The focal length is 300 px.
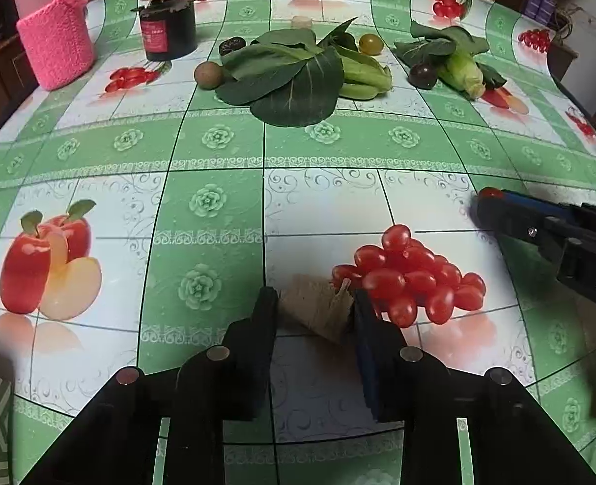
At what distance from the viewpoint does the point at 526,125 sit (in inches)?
9.21

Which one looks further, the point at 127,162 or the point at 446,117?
the point at 446,117

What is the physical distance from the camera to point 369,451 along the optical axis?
0.331 ft

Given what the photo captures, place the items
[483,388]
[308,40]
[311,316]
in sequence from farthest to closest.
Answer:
[308,40], [311,316], [483,388]

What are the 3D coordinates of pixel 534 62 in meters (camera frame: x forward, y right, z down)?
(0.332, 0.407, -0.306)

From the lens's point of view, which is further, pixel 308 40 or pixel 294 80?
pixel 308 40

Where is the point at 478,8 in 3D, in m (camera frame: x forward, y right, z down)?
(0.294, 0.272, -0.352)

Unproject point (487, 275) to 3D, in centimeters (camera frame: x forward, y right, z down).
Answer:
(14.4, 10.4, 2.0)

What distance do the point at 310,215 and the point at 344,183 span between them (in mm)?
31

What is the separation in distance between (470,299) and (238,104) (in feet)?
0.642

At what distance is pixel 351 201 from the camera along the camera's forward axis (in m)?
0.163

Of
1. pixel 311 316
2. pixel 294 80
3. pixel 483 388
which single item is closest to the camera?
pixel 483 388

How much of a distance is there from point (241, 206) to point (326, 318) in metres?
0.074

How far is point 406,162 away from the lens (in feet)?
0.599

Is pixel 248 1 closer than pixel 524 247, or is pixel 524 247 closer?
pixel 524 247

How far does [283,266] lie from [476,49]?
12.53 inches

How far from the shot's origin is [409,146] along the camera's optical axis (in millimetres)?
191

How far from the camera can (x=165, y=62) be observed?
0.241 meters

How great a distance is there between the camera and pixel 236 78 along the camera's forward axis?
20.4cm

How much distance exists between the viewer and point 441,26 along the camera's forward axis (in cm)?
32.2

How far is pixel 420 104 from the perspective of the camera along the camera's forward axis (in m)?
0.222

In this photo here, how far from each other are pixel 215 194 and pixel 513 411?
0.528 ft
